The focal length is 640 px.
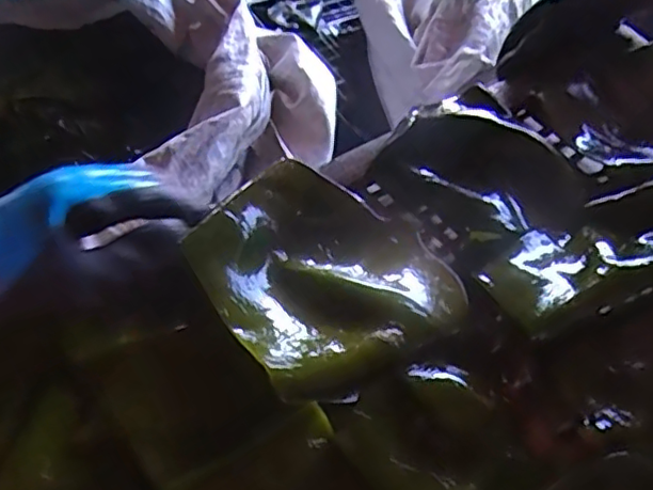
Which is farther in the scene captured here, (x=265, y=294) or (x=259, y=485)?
(x=265, y=294)

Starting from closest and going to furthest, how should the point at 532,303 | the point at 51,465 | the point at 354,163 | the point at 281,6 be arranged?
the point at 51,465, the point at 532,303, the point at 354,163, the point at 281,6

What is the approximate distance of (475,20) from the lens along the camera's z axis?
1716 millimetres

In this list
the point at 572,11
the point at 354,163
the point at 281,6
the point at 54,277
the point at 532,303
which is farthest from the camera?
the point at 281,6

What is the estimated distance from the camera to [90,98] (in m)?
1.418

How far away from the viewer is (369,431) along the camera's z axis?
1.373ft

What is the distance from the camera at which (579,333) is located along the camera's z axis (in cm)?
47.9

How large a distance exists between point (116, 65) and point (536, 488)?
1281 millimetres

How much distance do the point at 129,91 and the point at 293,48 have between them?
1.530 ft

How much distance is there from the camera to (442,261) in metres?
0.510

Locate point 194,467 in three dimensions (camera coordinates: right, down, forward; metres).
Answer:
(-0.081, 0.137, 0.387)

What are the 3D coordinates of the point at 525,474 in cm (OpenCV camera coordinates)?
(11.8, 14.1, 42.1)

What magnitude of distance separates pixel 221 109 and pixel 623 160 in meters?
0.609

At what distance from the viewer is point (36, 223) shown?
31.3 cm

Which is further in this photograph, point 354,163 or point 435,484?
point 354,163

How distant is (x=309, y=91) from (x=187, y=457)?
842 mm

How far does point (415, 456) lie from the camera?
0.424 m

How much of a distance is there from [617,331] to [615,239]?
0.081m

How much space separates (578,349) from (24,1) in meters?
1.236

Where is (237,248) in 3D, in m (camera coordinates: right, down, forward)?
(-0.070, 0.002, 0.492)

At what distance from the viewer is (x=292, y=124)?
1.150 m

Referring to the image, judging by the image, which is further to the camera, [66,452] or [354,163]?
[354,163]

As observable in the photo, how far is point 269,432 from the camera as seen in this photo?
39.8 cm
